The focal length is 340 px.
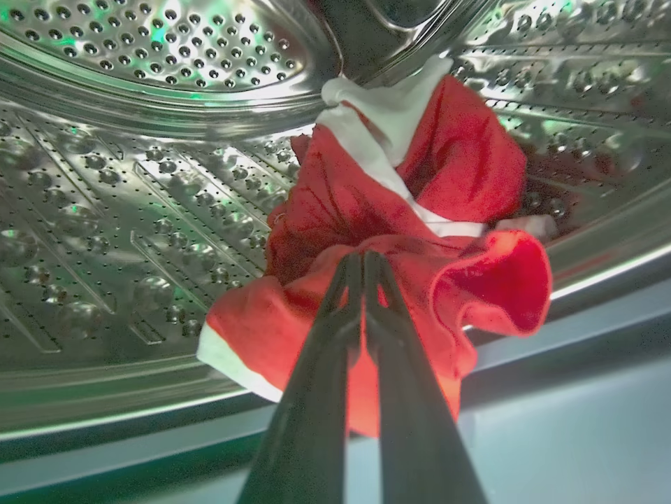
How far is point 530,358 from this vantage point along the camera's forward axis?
150 millimetres

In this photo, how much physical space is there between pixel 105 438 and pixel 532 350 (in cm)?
18.3

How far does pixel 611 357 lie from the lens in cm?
13.1

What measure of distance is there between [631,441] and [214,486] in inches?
6.80

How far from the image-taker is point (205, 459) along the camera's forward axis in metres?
0.16

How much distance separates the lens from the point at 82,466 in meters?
0.14

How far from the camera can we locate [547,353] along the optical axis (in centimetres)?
14.5

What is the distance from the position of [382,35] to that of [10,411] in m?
0.38

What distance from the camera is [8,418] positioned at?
0.13m

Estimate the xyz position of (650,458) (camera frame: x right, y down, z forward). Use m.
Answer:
(0.119, 0.079, 0.117)

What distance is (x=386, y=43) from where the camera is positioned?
0.34m

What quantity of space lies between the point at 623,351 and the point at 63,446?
221 mm

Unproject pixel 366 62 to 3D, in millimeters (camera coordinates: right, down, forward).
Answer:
(32, -199, 355)

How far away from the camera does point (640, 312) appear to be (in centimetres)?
12.5

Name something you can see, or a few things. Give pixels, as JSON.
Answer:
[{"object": "drum", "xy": [100, 195]}]
